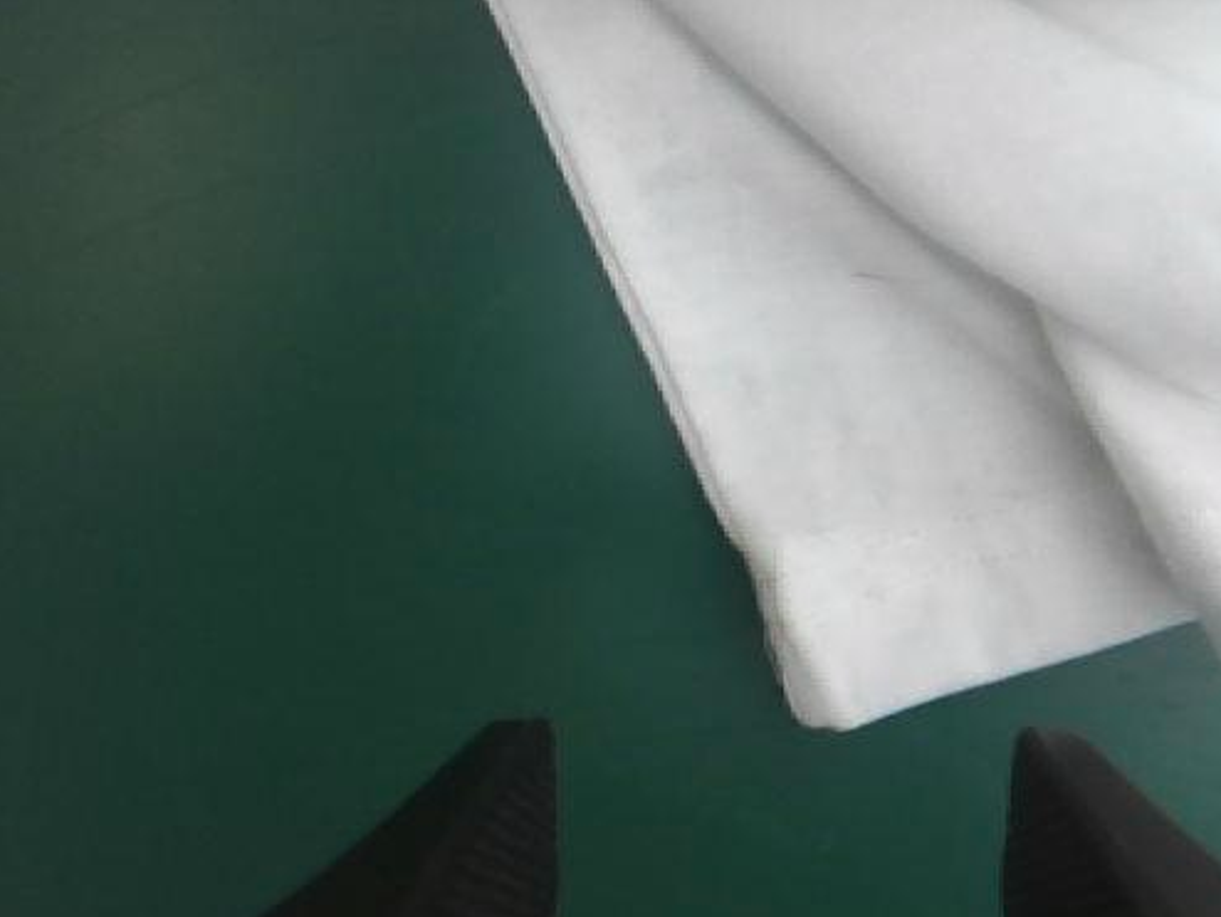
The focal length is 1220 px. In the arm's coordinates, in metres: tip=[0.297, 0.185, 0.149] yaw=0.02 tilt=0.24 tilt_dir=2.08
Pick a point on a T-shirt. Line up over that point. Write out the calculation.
T-shirt: pixel (821, 661)
Where the gripper would land: (821, 659)
Offset right in the picture ≈ 0.000 m
Offset up in the picture ≈ 0.000 m
Picture right, in the arm's axes = (cos(yaw), sin(yaw)) = (cos(0.02), sin(0.02)) = (1.000, 0.020)
Picture up, in the arm's axes = (-sin(yaw), cos(yaw)) = (-0.020, 1.000)
Move = offset right × picture right + offset up × picture up = 0.000 × (1.000, 0.020) + 0.000 × (-0.020, 1.000) = (0.000, 0.000) m
Goal = tip + move = (0.297, 0.185) + (0.000, 0.000) = (0.297, 0.185) m
Distance to move = √(0.000² + 0.000²) = 0.000 m
Lined up already (within 0.02 m)? 0.000 < 0.02, so yes
